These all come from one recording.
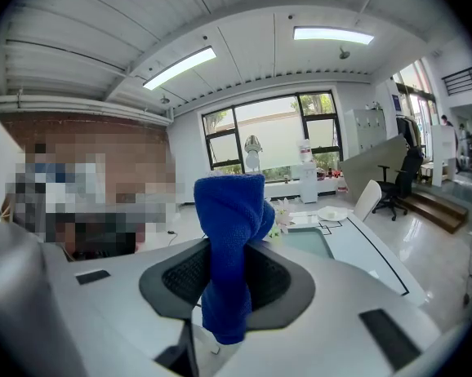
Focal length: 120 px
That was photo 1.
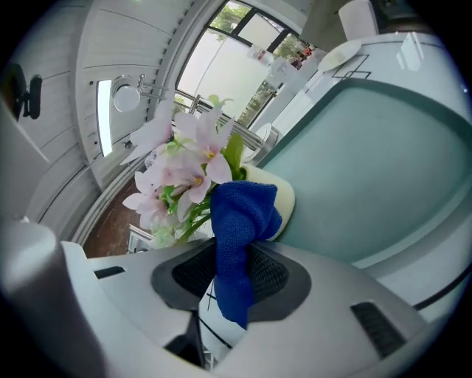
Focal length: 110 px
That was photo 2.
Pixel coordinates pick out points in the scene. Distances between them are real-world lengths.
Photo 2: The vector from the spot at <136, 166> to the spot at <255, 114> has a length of 10.9 ft.
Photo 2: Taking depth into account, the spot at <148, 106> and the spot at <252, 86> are 8.4 ft apart.
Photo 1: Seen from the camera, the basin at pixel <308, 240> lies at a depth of 1.4 ft.
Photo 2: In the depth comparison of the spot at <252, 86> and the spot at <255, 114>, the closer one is the spot at <252, 86>.
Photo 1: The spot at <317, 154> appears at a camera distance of 9.0 ft.
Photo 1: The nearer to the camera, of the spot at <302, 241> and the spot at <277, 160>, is the spot at <302, 241>.
